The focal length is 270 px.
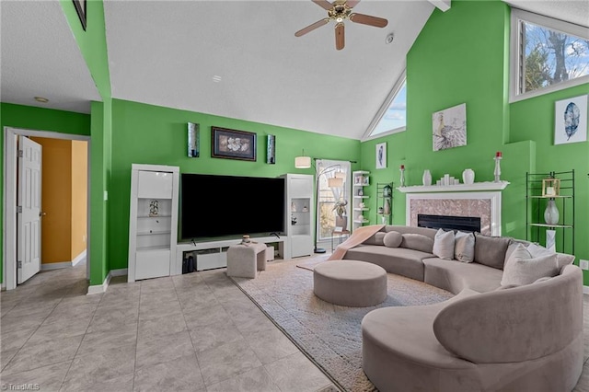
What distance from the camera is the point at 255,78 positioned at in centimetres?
488

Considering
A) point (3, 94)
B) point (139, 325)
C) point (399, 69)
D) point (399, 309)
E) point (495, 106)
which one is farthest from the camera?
point (399, 69)

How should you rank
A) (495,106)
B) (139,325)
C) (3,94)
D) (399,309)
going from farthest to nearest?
(495,106)
(3,94)
(139,325)
(399,309)

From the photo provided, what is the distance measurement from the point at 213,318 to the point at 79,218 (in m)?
4.05

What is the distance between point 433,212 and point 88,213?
18.5ft

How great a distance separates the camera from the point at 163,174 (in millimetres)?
4219

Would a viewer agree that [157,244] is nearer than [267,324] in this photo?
No

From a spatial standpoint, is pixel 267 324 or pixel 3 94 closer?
pixel 267 324

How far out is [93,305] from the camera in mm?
3080

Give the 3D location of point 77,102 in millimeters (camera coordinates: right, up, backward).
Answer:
(-2825, 1217, -3488)

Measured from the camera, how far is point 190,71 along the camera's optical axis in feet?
14.5

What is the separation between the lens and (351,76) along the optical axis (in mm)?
5438

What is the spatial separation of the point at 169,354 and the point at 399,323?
5.87 ft

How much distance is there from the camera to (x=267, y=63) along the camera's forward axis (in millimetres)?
4691

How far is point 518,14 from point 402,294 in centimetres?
468

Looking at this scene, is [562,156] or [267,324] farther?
[562,156]

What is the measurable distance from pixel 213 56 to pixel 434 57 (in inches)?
161

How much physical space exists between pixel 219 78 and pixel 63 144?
2.97m

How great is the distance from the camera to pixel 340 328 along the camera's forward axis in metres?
2.52

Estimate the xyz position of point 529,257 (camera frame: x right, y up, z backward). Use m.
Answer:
(2.16, -0.56, -2.46)

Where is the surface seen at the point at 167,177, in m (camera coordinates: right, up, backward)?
(-2.02, 0.30, -4.23)

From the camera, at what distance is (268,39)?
434cm

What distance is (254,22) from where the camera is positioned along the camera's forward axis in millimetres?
4070
